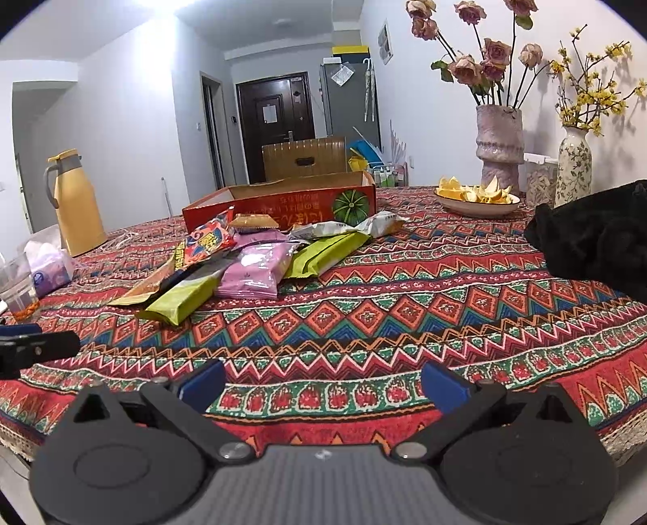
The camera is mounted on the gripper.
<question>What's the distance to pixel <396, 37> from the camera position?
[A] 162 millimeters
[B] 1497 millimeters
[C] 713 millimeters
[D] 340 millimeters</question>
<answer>[B]</answer>
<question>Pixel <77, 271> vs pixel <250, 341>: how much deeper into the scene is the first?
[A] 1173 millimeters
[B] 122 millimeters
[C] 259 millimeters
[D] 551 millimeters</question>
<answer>[C]</answer>
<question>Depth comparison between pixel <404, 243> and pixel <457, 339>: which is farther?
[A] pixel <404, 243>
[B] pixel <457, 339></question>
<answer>[A]</answer>
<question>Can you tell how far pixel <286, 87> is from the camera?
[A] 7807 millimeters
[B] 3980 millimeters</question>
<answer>[B]</answer>
